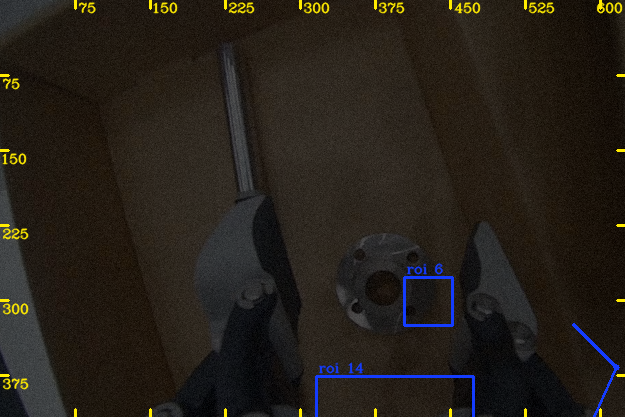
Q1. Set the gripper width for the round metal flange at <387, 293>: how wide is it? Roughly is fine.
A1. 2 inches

